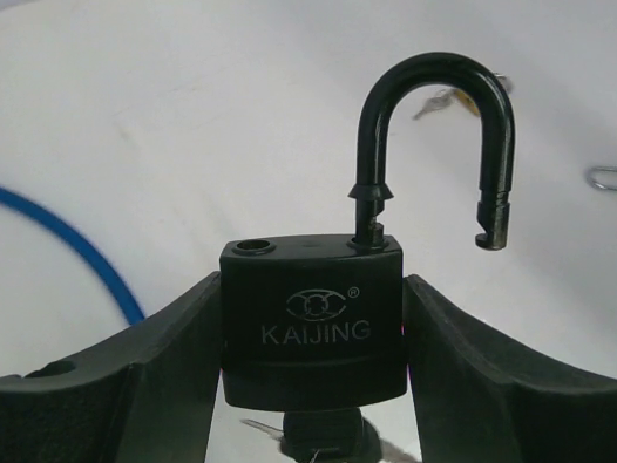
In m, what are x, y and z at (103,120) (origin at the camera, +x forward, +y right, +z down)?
(0.383, -0.170, -0.093)

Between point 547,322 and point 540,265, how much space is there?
4.6 cm

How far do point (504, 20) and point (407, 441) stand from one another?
442 millimetres

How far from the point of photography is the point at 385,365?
0.130 meters

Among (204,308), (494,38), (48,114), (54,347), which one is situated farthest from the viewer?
(494,38)

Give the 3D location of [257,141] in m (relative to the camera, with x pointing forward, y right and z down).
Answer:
(0.385, -0.043, -0.076)

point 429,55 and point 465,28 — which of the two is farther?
point 465,28

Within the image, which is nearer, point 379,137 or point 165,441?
point 165,441

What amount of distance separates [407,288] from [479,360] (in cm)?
5.4

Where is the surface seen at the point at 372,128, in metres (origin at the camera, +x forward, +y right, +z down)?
(0.123, 0.017, -0.028)

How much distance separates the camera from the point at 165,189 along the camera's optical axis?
0.357 meters

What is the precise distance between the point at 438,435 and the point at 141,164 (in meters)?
0.326

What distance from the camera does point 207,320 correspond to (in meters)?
0.115

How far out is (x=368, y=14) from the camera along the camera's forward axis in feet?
1.544

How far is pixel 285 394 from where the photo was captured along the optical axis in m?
0.130

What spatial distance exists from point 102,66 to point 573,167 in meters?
0.432

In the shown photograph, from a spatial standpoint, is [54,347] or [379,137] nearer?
[379,137]

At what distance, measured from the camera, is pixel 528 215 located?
0.371 m

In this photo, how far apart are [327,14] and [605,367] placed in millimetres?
404

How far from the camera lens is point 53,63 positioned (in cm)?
40.7

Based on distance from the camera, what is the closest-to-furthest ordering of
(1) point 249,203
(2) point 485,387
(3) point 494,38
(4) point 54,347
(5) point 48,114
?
(2) point 485,387 → (4) point 54,347 → (1) point 249,203 → (5) point 48,114 → (3) point 494,38

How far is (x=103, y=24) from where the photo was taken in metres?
0.434

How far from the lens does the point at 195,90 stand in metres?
0.405
